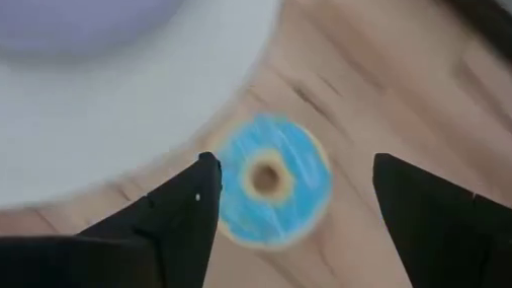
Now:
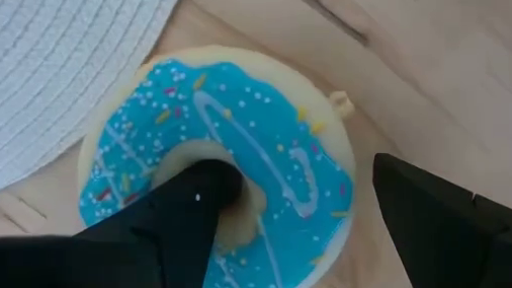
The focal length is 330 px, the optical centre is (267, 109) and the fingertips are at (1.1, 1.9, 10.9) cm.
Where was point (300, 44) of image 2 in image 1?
[295, 112]
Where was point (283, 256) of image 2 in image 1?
[300, 204]
